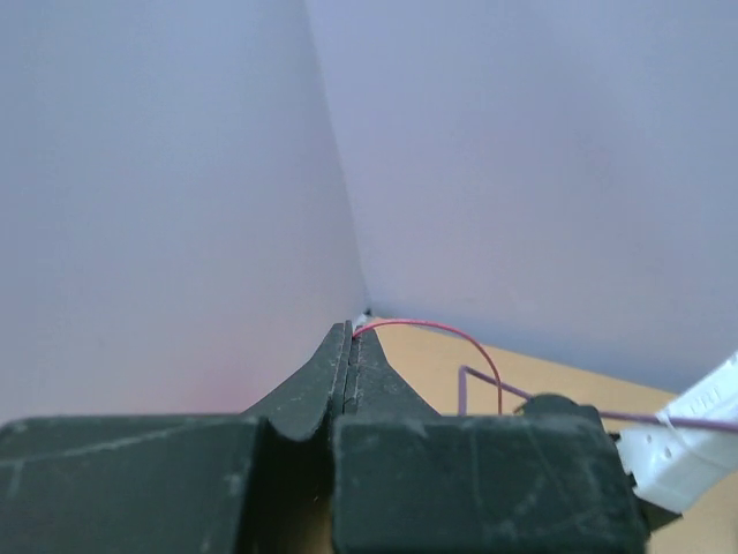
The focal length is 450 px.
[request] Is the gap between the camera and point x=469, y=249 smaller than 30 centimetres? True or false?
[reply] False
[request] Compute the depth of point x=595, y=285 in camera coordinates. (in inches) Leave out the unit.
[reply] 29.6
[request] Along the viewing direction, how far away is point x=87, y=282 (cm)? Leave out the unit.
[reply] 54.1
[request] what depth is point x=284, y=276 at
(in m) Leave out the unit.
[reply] 0.824
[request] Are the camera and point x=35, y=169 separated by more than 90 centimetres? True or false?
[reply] False
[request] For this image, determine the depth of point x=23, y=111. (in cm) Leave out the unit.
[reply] 45.4
